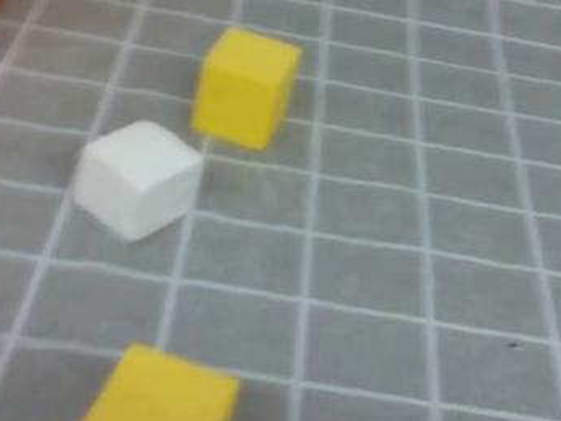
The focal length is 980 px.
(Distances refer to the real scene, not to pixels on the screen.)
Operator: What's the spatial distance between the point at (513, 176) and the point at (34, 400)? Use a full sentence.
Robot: The point at (34, 400) lies at a distance from the point at (513, 176) of about 24.6 cm.
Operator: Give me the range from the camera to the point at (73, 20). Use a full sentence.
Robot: Looking through the camera, the point at (73, 20) is about 49.2 cm away.
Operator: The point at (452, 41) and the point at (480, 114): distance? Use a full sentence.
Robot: In the real scene, the point at (452, 41) and the point at (480, 114) are separated by 7.0 cm, point to point.
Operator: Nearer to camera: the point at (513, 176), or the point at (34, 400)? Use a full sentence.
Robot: Of the point at (513, 176) and the point at (34, 400), nearest the camera position is the point at (34, 400).
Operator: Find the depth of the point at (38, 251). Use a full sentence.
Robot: From where the picture was taken, the point at (38, 251) is about 36.5 cm away.
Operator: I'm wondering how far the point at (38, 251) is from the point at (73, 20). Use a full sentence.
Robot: In the real scene, the point at (73, 20) and the point at (38, 251) are separated by 16.8 cm, point to point.
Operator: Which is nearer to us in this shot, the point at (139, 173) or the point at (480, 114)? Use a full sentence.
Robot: Comparing how far the point at (139, 173) and the point at (480, 114) are from the camera, the nearer is the point at (139, 173).
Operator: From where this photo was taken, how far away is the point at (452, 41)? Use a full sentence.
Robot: The z-distance from the camera to the point at (452, 41) is 54.5 cm.
